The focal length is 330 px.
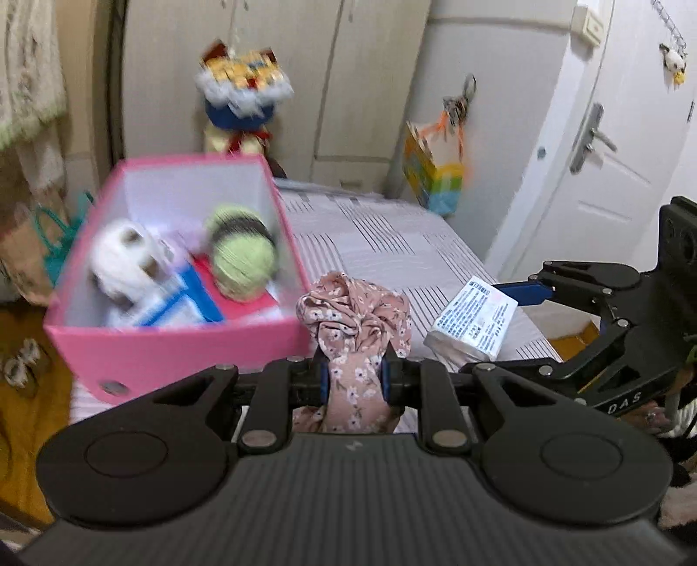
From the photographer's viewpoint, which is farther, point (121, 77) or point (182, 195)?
point (121, 77)

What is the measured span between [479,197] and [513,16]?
0.58 metres

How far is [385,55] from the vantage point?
1.01 metres

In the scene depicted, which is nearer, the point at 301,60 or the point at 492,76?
the point at 492,76

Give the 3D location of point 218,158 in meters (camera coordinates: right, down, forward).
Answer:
(-0.181, -0.150, 0.398)

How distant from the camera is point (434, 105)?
105.8 centimetres

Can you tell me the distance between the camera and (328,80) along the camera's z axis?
101.2cm

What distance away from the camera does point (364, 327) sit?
0.14 meters

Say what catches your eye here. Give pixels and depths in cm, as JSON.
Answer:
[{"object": "pink floral cloth", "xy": [360, 320], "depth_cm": 13.9}, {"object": "white plush", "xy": [124, 261], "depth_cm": 24.5}, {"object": "striped sheet", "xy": [392, 244], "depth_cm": 52.4}, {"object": "gift bouquet", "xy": [242, 100], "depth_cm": 70.0}, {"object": "colourful bag", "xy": [431, 174], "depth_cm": 89.7}, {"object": "white door", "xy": [608, 156], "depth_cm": 74.5}]

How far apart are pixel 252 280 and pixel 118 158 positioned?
1.00 m

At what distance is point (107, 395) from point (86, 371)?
0.04 meters

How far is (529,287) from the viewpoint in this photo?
22.8cm

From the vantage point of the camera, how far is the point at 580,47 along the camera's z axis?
0.51m

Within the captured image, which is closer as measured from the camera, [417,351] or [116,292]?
[116,292]

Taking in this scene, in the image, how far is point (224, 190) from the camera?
0.43m

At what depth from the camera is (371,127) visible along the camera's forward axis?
1197 millimetres

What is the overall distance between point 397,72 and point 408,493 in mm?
1308

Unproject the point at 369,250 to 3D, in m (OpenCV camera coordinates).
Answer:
(0.026, -0.027, 0.492)
